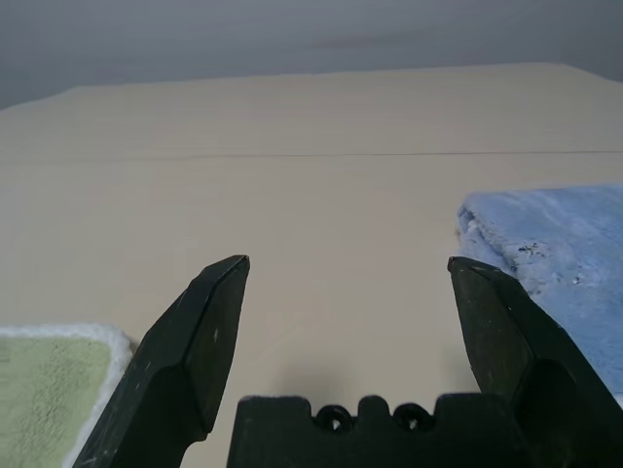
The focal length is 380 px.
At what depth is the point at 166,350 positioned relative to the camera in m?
0.08

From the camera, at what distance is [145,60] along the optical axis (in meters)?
0.70

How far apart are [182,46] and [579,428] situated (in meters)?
0.77

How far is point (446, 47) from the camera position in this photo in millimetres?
660

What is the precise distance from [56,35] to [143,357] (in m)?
0.84

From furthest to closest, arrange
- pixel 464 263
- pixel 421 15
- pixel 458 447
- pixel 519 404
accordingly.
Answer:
pixel 421 15 → pixel 464 263 → pixel 519 404 → pixel 458 447

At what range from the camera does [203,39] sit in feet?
2.21

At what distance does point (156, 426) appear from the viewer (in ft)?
0.24

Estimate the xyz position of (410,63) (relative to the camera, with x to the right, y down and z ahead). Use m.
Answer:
(0.184, -0.315, 0.678)

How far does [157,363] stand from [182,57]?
0.74m

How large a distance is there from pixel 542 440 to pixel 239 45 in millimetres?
734

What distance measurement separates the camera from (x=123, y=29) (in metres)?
0.67

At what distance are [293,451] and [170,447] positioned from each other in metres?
0.03

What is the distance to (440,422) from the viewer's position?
0.210ft

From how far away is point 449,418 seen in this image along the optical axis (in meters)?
0.07

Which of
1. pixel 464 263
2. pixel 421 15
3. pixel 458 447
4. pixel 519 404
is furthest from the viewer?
pixel 421 15

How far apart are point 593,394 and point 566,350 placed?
0.01 metres

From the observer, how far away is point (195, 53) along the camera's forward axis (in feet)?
2.26

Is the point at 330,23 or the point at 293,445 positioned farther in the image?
the point at 330,23

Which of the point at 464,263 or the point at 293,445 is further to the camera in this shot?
the point at 464,263

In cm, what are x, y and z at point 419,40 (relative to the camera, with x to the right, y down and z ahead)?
(19.4, -34.6, 65.7)

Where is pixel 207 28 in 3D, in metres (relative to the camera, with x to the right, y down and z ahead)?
(-0.175, -0.372, 0.666)
